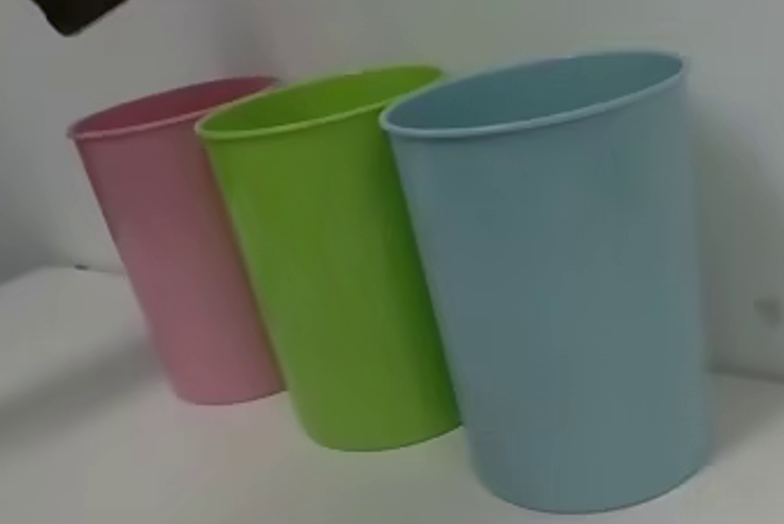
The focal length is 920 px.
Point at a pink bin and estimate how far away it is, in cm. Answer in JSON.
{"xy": [150, 173], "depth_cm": 63.6}
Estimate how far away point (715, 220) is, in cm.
58.1
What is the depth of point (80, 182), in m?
1.03
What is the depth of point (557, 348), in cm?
46.7
